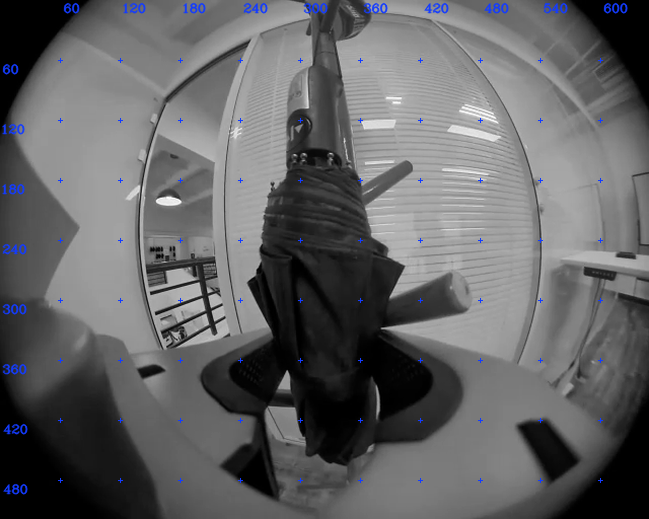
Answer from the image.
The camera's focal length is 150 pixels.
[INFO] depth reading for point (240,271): 43.6 centimeters
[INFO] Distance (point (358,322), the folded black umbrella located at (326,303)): 2.3 centimeters
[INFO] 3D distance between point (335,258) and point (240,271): 45.5 centimeters
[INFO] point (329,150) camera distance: 8.9 centimeters
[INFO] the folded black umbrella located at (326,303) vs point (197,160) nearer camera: the folded black umbrella located at (326,303)
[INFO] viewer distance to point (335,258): 7.2 centimeters
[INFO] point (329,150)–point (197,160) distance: 227.3 centimeters
